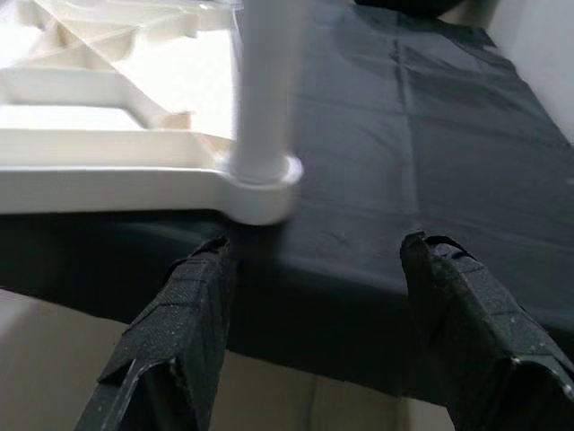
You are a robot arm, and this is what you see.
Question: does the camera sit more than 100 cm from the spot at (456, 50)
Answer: nope

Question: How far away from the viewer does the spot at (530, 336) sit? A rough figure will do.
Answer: I'd estimate 6 cm.

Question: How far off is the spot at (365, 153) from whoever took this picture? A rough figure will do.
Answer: 29 cm.

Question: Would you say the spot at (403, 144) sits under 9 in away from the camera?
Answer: nope

